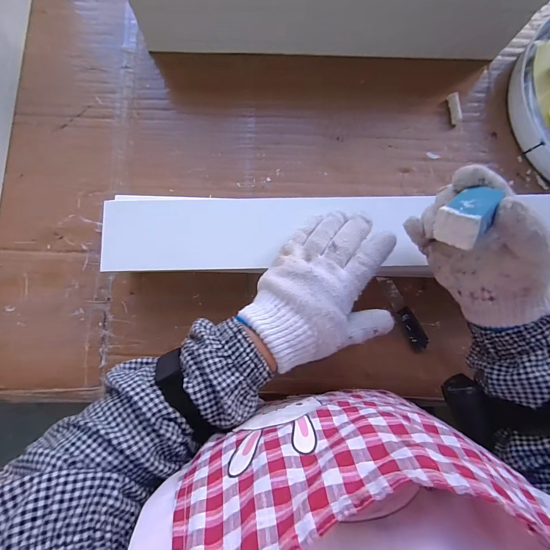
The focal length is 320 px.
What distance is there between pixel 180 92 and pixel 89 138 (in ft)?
0.488

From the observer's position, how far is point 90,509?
0.651 ft

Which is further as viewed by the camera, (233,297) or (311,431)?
(233,297)

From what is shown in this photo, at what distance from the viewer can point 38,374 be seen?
404 mm

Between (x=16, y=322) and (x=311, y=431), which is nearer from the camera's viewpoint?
(x=311, y=431)

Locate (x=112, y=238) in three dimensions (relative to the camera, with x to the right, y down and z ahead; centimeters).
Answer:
(-18.3, -4.1, 35.5)

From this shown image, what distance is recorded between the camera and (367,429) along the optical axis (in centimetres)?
19.9

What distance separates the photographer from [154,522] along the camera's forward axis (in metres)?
0.182

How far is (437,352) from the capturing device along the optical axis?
412mm

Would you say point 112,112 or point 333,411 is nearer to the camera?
point 333,411

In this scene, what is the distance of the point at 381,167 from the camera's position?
0.450m

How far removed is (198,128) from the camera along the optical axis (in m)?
0.448

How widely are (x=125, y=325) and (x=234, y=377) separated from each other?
228mm

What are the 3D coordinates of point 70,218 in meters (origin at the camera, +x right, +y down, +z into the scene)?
(-0.279, -0.077, 0.428)

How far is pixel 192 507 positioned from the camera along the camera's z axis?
184mm

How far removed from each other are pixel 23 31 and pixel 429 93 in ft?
1.954

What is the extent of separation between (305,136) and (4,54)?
1.376 ft

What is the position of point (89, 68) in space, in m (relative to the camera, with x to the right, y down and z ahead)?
(-0.269, -0.300, 0.457)

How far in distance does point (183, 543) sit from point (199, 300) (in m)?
0.277

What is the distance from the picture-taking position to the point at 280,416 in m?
0.245

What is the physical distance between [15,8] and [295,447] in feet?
2.150

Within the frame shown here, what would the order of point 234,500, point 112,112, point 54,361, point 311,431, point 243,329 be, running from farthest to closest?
point 112,112 > point 54,361 > point 243,329 > point 311,431 > point 234,500

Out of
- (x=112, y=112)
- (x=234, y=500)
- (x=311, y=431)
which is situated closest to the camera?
(x=234, y=500)
